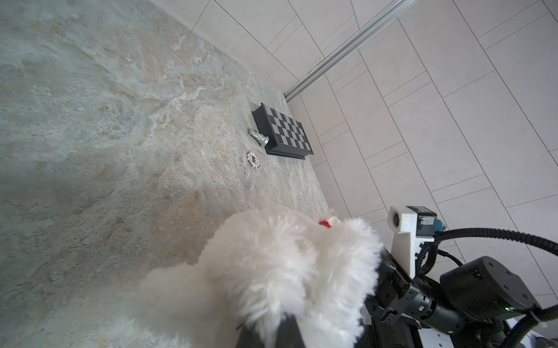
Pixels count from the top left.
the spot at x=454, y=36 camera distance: 572 mm
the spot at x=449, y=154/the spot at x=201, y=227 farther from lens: the spot at x=449, y=154
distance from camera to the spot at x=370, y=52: 693 mm
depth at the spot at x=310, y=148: 688 mm
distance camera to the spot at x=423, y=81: 616 mm
